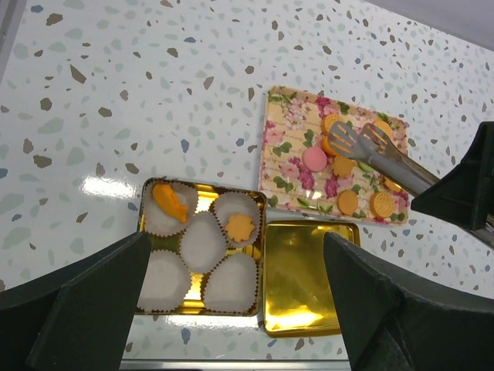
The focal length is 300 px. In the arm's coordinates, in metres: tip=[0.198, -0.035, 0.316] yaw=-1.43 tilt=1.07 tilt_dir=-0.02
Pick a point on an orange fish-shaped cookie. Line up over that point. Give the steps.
Orange fish-shaped cookie: pixel (165, 197)
Spot straight below the gripper: (185, 245)
Offset right in the picture ≈ -0.029 m
Offset up in the picture ≈ 0.064 m
Picture right, in the arm's axes = (cos(yaw), sin(yaw)) = (cos(-1.43), sin(-1.43)) = (0.140, -0.990)
Picture up, in the arm's axes = (-sin(yaw), cos(yaw)) = (0.990, 0.140)
Move = offset right × picture right + offset up × picture up = -0.029 × (0.140, -0.990) + 0.064 × (0.990, 0.140) = (0.059, 0.038) m
New position = tip + move = (0.198, -0.035) + (0.059, 0.038) = (0.257, 0.003) m
Distance to move = √(0.059² + 0.038²) = 0.070 m
Already lined up (within 0.02 m)? 0.070 ≥ 0.02, so no
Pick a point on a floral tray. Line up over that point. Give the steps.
Floral tray: pixel (292, 188)
Spot straight below the gripper: (185, 245)
Offset right in the picture ≈ 0.172 m
Offset up in the picture ≈ 0.095 m
Picture right, in the arm's axes = (cos(yaw), sin(yaw)) = (cos(-1.43), sin(-1.43)) = (0.140, -0.990)
Picture up, in the arm's axes = (-sin(yaw), cos(yaw)) = (0.990, 0.140)
Move = offset right × picture right + offset up × picture up = 0.172 × (0.140, -0.990) + 0.095 × (0.990, 0.140) = (0.118, -0.157) m
New position = tip + move = (0.198, -0.035) + (0.118, -0.157) = (0.316, -0.192) m
Distance to move = √(0.118² + (-0.157)²) = 0.196 m
Already lined up (within 0.02 m)? 0.196 ≥ 0.02, so no
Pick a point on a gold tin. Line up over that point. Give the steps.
Gold tin: pixel (299, 304)
Spot straight below the gripper: (185, 245)
Offset right in the picture ≈ 0.182 m
Offset up in the picture ≈ -0.089 m
Picture right, in the arm's axes = (cos(yaw), sin(yaw)) = (cos(-1.43), sin(-1.43)) = (0.140, -0.990)
Picture up, in the arm's axes = (-sin(yaw), cos(yaw)) = (0.990, 0.140)
Move = offset right × picture right + offset up × picture up = 0.182 × (0.140, -0.990) + (-0.089) × (0.990, 0.140) = (-0.063, -0.193) m
New position = tip + move = (0.198, -0.035) + (-0.063, -0.193) = (0.135, -0.228) m
Distance to move = √((-0.063)² + (-0.193)²) = 0.203 m
Already lined up (within 0.02 m)? 0.203 ≥ 0.02, so no
